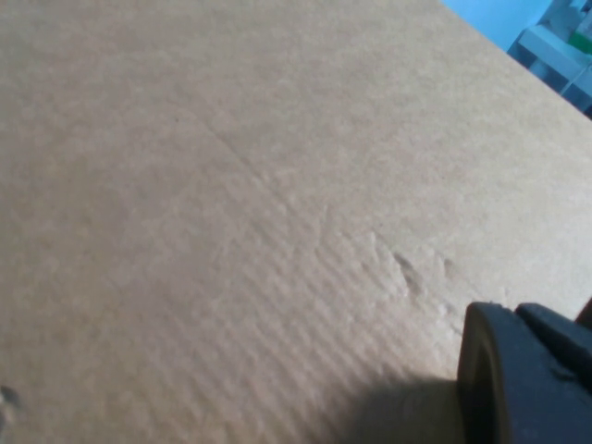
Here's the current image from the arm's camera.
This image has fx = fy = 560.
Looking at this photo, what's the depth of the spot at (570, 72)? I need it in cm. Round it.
Around 100 cm.

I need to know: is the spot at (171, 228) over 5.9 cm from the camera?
Yes

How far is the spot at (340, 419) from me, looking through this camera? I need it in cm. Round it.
Estimated at 11 cm.

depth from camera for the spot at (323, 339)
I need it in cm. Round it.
I'd say 12 cm.

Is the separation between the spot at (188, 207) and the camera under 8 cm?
No

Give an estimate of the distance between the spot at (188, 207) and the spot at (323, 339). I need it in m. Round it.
Roughly 0.04 m in a straight line.

